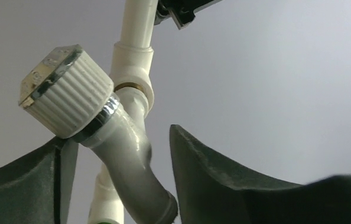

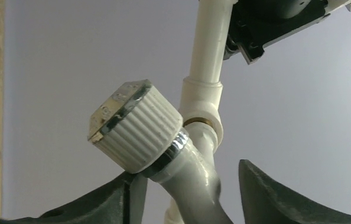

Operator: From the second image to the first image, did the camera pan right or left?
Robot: Right.
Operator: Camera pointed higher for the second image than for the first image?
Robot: Yes.
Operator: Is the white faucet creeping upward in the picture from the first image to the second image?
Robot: No.
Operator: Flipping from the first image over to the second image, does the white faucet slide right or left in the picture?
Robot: Right.
